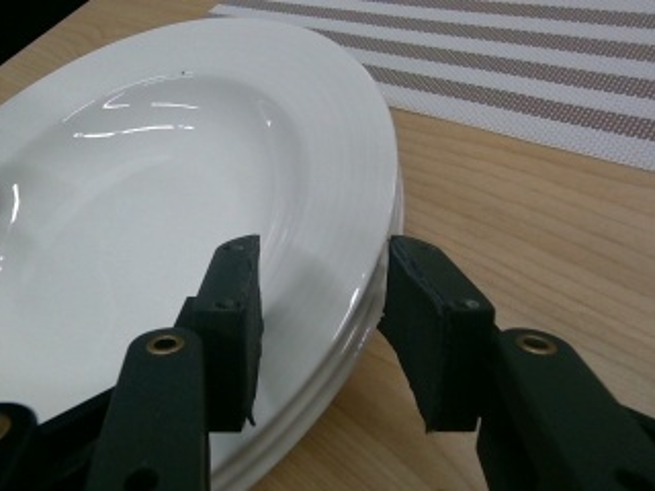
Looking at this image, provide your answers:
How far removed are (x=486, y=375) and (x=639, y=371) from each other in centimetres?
8.5

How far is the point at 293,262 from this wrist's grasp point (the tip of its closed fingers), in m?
0.01

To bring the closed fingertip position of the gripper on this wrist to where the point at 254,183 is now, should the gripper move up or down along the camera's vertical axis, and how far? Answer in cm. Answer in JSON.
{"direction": "up", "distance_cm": 3.0}

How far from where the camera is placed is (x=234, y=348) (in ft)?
0.23

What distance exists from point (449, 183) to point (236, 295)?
0.13m

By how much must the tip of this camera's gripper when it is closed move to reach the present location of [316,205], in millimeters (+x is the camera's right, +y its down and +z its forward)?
(-2, -17, 8)

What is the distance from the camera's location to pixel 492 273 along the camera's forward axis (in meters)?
0.16

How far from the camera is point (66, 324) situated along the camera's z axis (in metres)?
0.16

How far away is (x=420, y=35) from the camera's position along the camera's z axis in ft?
0.80

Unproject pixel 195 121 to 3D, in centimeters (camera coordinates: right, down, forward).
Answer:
(-5.8, -5.4, 19.0)

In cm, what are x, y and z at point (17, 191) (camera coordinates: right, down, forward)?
(-13.9, -2.4, 18.8)

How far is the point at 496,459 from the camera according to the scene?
7.0cm

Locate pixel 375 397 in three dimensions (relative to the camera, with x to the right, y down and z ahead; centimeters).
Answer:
(1.5, 4.8, 14.0)

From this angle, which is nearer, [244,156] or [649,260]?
[649,260]

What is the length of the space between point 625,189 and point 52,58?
0.41m

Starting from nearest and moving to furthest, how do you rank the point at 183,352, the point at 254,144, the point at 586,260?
the point at 183,352
the point at 586,260
the point at 254,144

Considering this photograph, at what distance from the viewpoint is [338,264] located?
0.321 feet

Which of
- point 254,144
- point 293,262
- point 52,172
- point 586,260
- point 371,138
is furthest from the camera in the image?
point 52,172

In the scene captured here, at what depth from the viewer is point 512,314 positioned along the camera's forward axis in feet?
0.48

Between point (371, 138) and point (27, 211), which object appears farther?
point (27, 211)

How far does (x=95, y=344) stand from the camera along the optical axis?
0.505ft

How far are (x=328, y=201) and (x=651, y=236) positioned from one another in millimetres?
109

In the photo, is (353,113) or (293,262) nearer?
(293,262)

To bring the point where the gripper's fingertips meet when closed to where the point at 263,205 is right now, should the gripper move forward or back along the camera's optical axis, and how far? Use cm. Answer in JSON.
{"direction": "forward", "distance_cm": 4.9}

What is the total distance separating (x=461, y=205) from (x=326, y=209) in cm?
7.8

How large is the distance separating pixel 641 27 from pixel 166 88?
8.35 inches

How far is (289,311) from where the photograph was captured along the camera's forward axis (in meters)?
0.10
